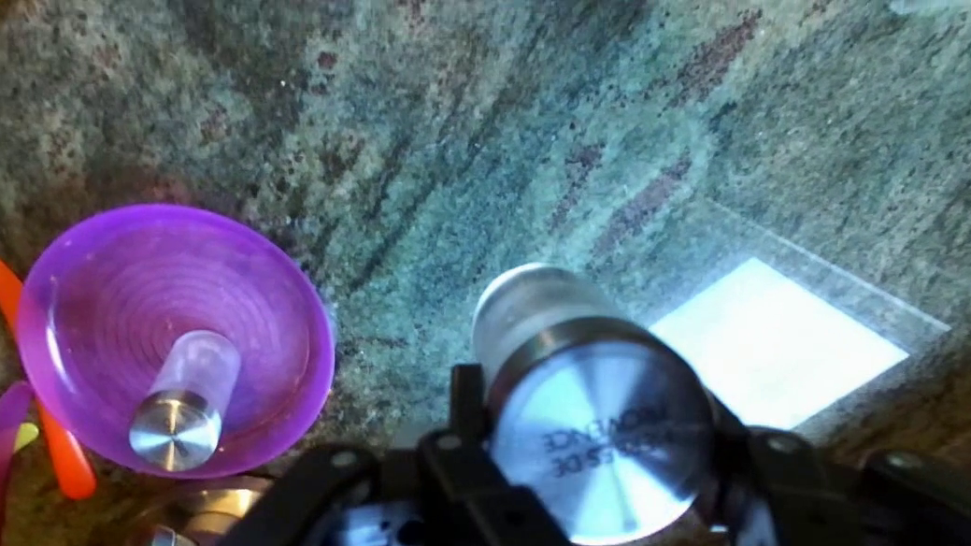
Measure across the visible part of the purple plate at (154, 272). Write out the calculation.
Physical size ≈ 18.5 cm
Edge pixels: (19, 315), (332, 367)
Apparent size = √((332 − 19)² + (367 − 315)²) = 317 px
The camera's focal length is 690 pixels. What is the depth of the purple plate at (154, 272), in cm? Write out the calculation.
Distance = focal length × physical size ÷ apparent size = 690 × 18.5 ÷ 317 = 40.3 cm
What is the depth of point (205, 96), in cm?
38.0
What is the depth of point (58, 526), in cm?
49.0
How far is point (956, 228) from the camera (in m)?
0.463
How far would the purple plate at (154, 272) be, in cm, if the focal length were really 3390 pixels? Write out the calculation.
Distance = focal length × physical size ÷ apparent size = 3390 × 18.5 ÷ 317 = 197.8 cm
